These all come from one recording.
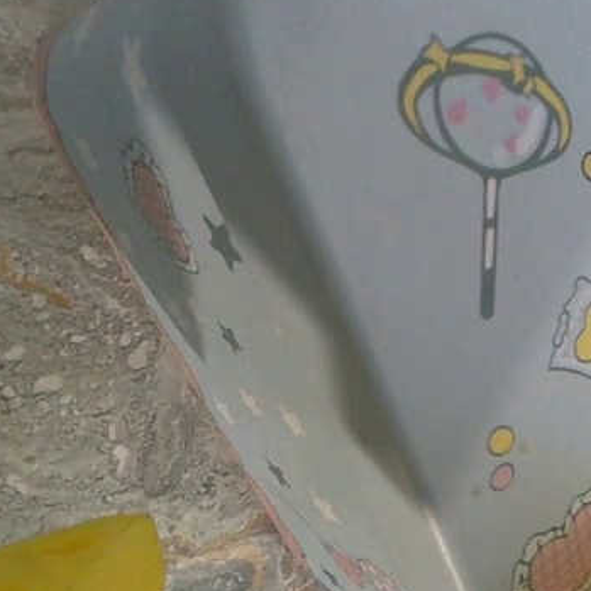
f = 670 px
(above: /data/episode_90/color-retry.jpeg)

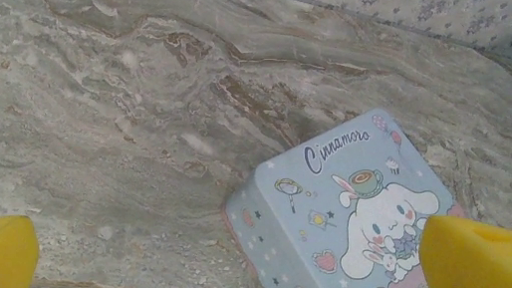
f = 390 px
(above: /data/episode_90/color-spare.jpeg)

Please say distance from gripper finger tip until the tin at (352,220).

The fingertips are 22.8cm from the tin at (352,220).

